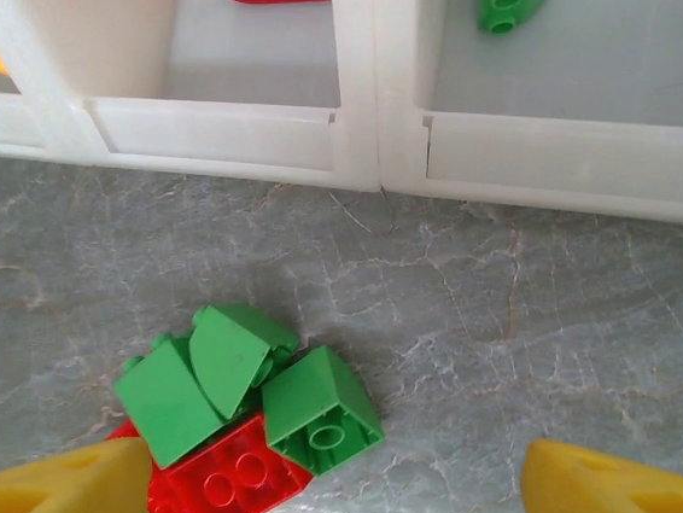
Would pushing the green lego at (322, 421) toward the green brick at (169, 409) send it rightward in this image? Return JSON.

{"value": "no"}

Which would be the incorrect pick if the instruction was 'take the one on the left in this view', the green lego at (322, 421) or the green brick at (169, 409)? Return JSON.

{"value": "the green lego"}

